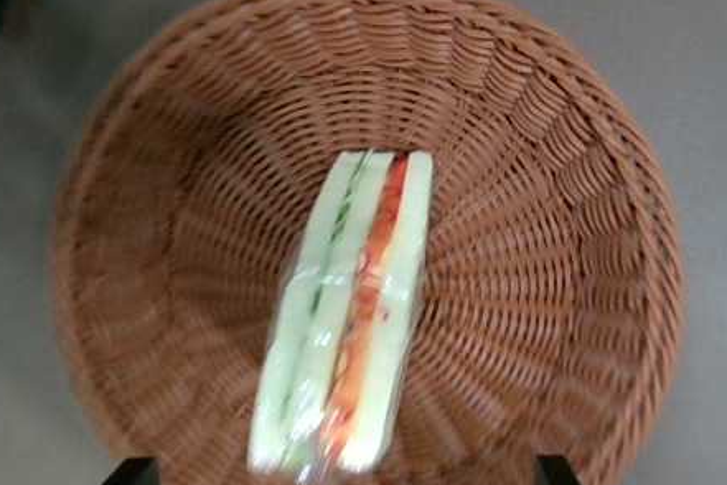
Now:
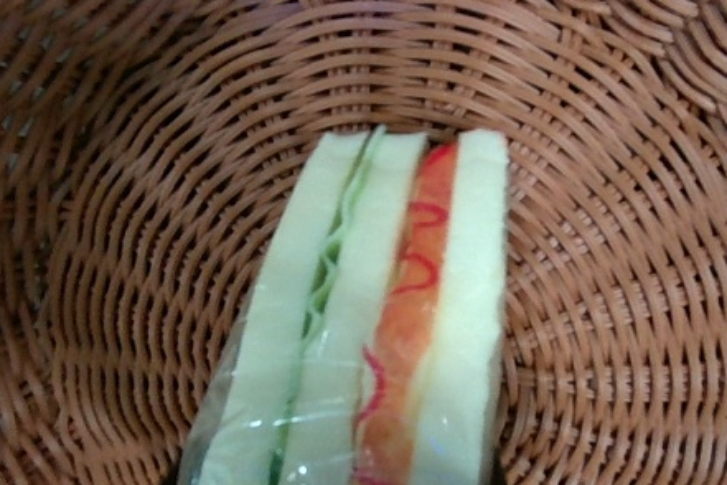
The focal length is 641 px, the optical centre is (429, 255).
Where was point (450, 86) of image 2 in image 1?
[402, 129]
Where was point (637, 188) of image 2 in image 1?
[498, 182]
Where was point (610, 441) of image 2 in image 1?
[488, 317]
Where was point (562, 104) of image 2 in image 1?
[459, 139]
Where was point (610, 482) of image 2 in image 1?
[490, 340]
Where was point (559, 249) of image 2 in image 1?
[458, 214]
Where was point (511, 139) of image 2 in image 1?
[433, 156]
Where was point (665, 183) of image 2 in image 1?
[513, 179]
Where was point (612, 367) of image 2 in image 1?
[488, 276]
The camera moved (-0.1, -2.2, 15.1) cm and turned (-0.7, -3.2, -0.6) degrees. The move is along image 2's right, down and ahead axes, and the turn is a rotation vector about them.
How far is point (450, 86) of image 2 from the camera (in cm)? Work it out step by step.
In image 1: (402, 129)
Lens distortion: small
Without the rotation = (402, 129) rotated by (0.7, 3.2, 0.6) degrees = (439, 121)
Shift in y = 121 − 86 = 35 px
Pixels from centre = 121 − 255 = -134 px
Depth = (focal length × move down − pixels from centre × move ahead) ÷ shift = (641 × (-2.2) − (-134) × 15.1) ÷ 35 = (-1410.2 − (-2023.4)) ÷ 35 = 613.2 ÷ 35 = 17.5 cm
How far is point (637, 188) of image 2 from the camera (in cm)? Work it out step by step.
In image 1: (498, 182)
Lens distortion: small
Without the rotation = (498, 182) rotated by (0.7, 3.2, 0.6) degrees = (535, 174)
Shift in x = 535 − 637 = -102 px
Pixels from centre = 535 − 429 = 106 px
Depth = (focal length × move right − pixels from centre × move ahead) ÷ shift = (641 × (-0.1) − 106 × 15.1) ÷ (-102) = (-64.1 − 1600.6) ÷ (-102) = -1664.7 ÷ (-102) = 16.3 cm
